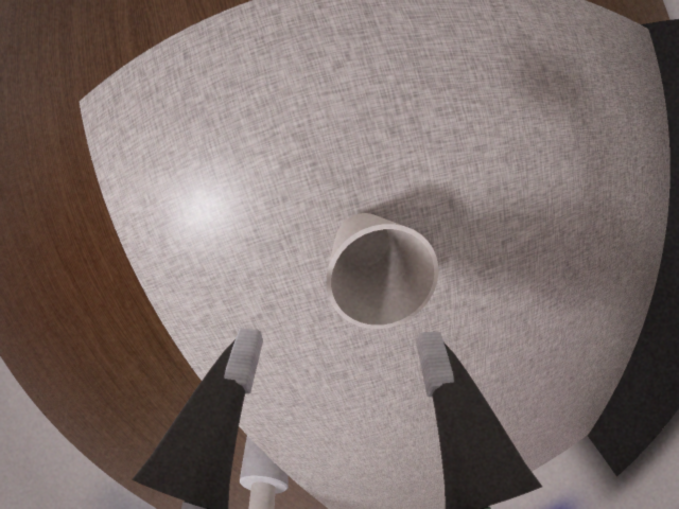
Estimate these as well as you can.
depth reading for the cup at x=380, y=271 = 23.4 cm
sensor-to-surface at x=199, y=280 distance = 24.5 cm
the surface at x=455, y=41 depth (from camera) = 18.4 cm
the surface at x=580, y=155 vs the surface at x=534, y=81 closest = the surface at x=534, y=81
